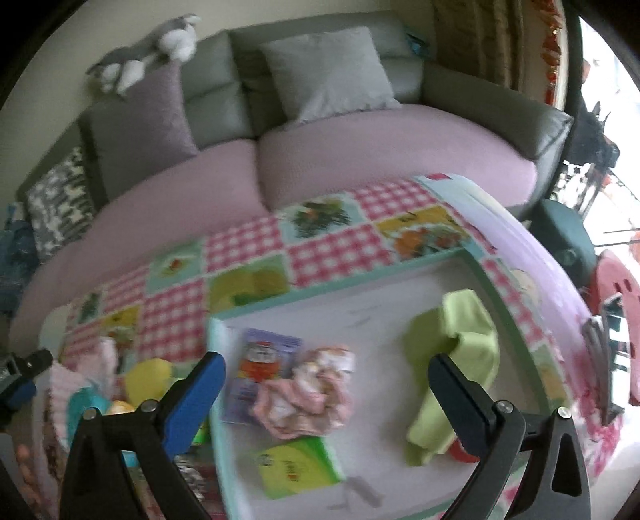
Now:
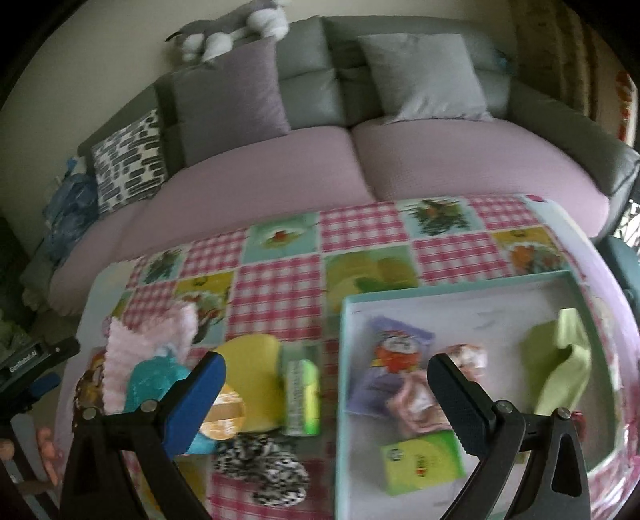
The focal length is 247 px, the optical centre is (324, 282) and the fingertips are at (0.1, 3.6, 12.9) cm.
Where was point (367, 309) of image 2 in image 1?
[237, 323]
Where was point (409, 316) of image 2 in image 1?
[277, 324]
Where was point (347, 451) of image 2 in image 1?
[230, 457]
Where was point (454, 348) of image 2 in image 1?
[312, 353]
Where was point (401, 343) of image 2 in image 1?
[261, 353]
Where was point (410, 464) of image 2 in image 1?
[281, 469]
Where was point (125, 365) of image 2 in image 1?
[66, 401]
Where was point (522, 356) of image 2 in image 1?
[404, 351]
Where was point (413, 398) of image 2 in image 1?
[271, 406]
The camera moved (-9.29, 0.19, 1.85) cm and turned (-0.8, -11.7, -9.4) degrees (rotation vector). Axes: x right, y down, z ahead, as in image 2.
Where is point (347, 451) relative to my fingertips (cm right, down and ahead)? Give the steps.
In image 1: (230, 457)
Lens distortion: too large to triangulate
Depth ≈ 17.6 cm
Right of the camera ≈ 1.9 cm
Down from the camera ≈ 14.5 cm
From the fingertips = (right, down, depth) - fingertips = (1.9, 14.5, 17.6) - (0.1, 3.6, 12.9) = (1.8, 10.9, 4.7) cm
Would the fingertips close on that exact spot? no
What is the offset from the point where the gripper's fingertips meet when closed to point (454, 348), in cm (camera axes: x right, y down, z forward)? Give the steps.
In image 1: (312, 353)
Lens distortion: too large to triangulate
Depth ≈ 19.4 cm
Right of the camera ≈ 11.6 cm
Down from the camera ≈ 5.9 cm
From the fingertips = (right, down, depth) - fingertips = (11.6, 5.9, 19.4) - (0.1, 3.6, 12.9) = (11.5, 2.3, 6.5) cm
Would the fingertips close on that exact spot? no
